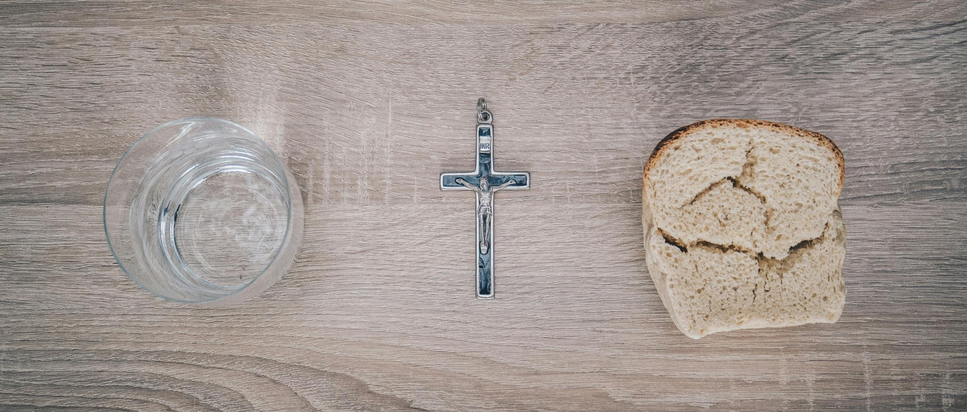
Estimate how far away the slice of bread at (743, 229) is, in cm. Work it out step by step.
Opposite edges: (735, 118), (735, 329)
Physical size ~ 10.1 cm
Size in the image = 329 - 118 = 211 px
Focal length ~ 880 px
Distance from the camera = focal length * physical size / size in the image = 880 * 10.1 / 211 = 42.1 cm
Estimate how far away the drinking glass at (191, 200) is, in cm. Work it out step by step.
Opposite edges: (104, 211), (303, 211)
Physical size ~ 9.8 cm
Size in the image = 303 - 104 = 199 px
Distance from the camera = focal length * physical size / size in the image = 880 * 9.8 / 199 = 43.3 cm
